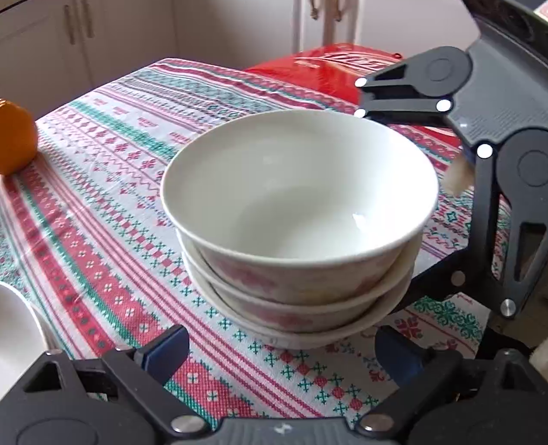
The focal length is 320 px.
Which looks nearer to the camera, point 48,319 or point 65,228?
point 48,319

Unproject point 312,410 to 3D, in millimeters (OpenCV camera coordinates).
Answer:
(18, 92, 139)

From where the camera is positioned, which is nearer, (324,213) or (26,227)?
(324,213)

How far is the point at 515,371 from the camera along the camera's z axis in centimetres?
6.8

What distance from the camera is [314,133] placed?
0.16 meters

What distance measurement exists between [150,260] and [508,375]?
8.14 inches

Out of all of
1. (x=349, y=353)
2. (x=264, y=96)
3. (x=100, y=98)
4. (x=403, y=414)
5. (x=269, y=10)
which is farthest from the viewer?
(x=269, y=10)

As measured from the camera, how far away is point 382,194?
0.473 ft

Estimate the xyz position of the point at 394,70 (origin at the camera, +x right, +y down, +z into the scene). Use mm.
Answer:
(78, -102, 185)

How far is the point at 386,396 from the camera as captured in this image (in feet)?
0.47

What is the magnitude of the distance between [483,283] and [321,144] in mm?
104

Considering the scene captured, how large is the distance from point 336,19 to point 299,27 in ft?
0.37

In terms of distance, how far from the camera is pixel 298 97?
38.1 cm

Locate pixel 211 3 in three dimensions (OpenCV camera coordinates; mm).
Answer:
(-210, -734, 875)

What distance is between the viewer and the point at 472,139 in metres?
0.13

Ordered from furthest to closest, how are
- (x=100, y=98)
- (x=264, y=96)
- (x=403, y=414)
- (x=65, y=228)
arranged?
(x=100, y=98)
(x=264, y=96)
(x=65, y=228)
(x=403, y=414)

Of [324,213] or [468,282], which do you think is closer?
[468,282]

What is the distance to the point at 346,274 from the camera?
94 millimetres

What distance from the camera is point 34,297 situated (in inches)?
7.12

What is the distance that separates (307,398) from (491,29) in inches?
8.77

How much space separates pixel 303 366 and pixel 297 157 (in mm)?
110

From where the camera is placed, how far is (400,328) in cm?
17.0

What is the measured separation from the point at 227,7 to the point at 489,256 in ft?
3.44
